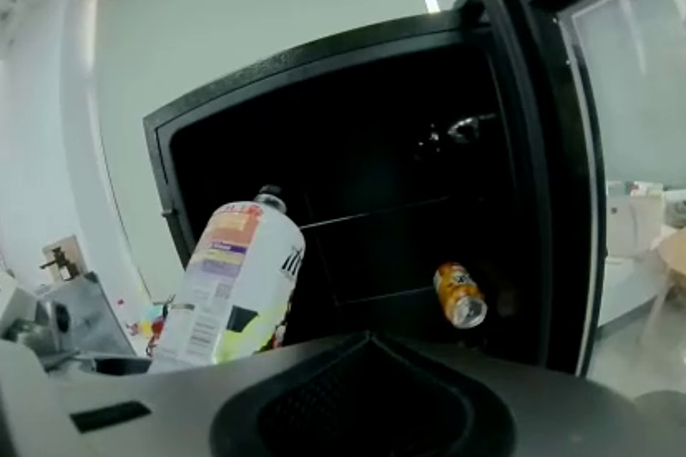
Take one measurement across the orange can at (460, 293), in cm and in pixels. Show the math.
True span ~ 6.1 cm
Edge pixels: (440, 304), (478, 285)
Span in pixels = sqrt((478 - 440)**2 + (304 - 285)**2) = 42 px
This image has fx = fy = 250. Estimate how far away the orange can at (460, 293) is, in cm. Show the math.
Depth = focal length * true span / span in pixels = 250 * 6.1 / 42 = 36.3 cm
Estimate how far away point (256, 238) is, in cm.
16.6
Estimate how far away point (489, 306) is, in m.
0.328
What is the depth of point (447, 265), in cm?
42.3
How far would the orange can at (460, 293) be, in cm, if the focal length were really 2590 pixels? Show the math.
Depth = focal length * true span / span in pixels = 2590 * 6.1 / 42 = 376.2 cm
